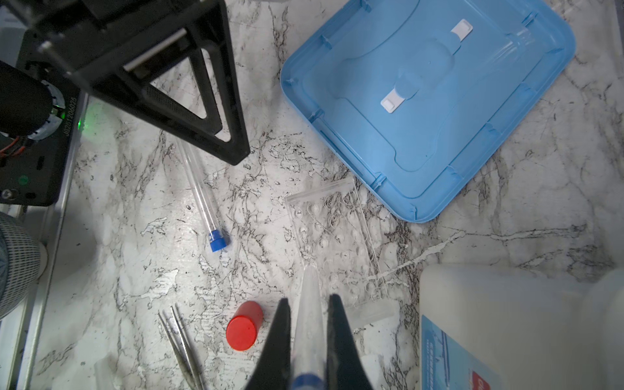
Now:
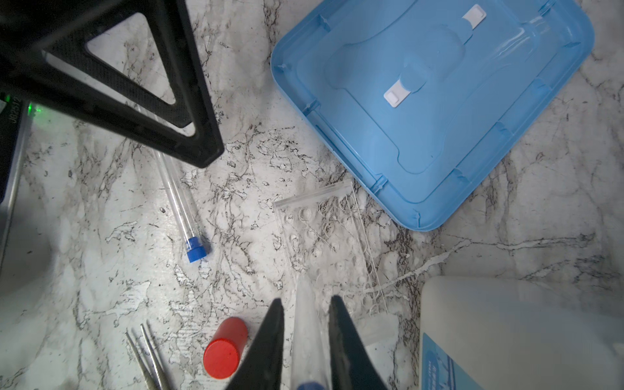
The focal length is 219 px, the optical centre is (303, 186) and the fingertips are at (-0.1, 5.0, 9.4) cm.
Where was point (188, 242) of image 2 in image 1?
[211, 234]
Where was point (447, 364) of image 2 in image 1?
[441, 338]
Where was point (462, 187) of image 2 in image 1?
[455, 183]
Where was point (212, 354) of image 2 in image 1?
[233, 329]
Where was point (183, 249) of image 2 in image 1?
[206, 241]
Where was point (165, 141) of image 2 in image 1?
[211, 145]
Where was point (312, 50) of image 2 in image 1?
[316, 65]
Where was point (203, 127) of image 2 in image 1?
[237, 134]
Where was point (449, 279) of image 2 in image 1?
[446, 268]
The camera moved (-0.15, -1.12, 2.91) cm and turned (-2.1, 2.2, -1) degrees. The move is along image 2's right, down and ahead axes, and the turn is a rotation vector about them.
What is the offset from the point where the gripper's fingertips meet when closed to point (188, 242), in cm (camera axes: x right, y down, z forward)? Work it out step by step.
Same point in image 1: (211, 234)
Lens distortion: small
Without the rotation = (211, 234) rotated by (2.1, -2.2, 1) degrees = (201, 225)
Disparity in y = 225 - 242 = -17 px
Pixels from centre = 225 - 186 = 39 px
Depth = (focal length * move down - pixels from centre * move ahead) / disparity = (219 * (-1.12) - 39 * 2.91) / (-17) = (-245.28 - 113.49) / (-17) = -358.77 / (-17) = 21.1 cm
Right of the camera ~ -11.1 cm
Down from the camera ~ 5.1 cm
From the fingertips = (right, down, depth) - fingertips = (-11.1, 5.1, 21.1) - (-0.1, 5.0, 9.4) = (-11.0, 0.1, 11.7) cm
Would closing now pinch that exact spot? no
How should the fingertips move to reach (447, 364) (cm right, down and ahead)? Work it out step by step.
Same point in image 1: (441, 338)
Lens distortion: small
Without the rotation = (441, 338) rotated by (2.1, -2.2, 1) degrees = (424, 325)
Disparity in y = 325 - 364 = -39 px
Pixels from centre = 325 - 186 = 139 px
Depth = (focal length * move down - pixels from centre * move ahead) / disparity = (219 * (-1.12) - 139 * 2.91) / (-39) = (-245.28 - 404.49) / (-39) = -649.77 / (-39) = 16.7 cm
Right of the camera ~ 11.0 cm
Down from the camera ~ 12.7 cm
From the fingertips = (right, down, depth) - fingertips = (11.0, 12.7, 16.7) - (-0.1, 5.0, 9.4) = (11.1, 7.7, 7.3) cm
Would closing now pinch that exact spot? no
